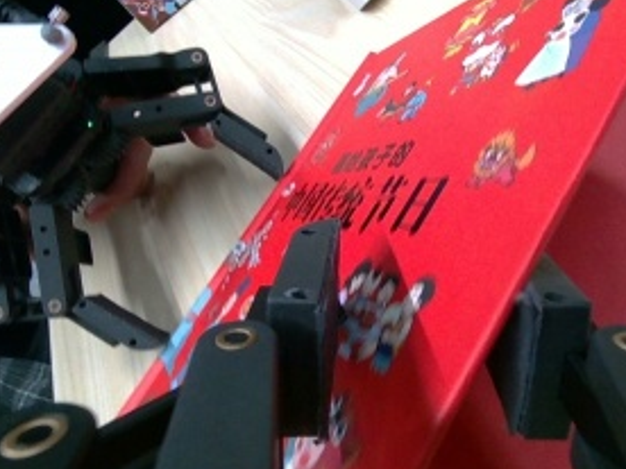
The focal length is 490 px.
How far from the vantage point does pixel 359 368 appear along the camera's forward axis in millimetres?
85

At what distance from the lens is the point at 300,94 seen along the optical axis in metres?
0.279

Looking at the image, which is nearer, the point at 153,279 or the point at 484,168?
the point at 484,168

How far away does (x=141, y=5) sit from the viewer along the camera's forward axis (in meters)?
0.419

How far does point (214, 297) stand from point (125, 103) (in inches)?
4.09

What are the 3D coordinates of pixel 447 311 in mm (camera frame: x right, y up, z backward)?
(20, -11, -72)

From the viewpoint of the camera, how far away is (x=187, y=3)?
1.409 feet

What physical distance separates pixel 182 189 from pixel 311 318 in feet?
0.779

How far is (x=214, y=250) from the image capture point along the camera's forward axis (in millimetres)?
251

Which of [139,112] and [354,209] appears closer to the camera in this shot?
[354,209]

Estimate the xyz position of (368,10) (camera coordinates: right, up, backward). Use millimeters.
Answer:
(33, 132, -283)

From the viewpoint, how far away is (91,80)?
227mm

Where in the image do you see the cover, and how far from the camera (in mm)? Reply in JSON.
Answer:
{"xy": [511, 155], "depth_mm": 81}

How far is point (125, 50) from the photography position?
1.484 feet

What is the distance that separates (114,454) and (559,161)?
72 mm

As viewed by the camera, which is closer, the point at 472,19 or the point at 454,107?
the point at 454,107

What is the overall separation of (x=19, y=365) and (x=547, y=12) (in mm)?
382

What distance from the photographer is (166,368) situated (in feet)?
0.691
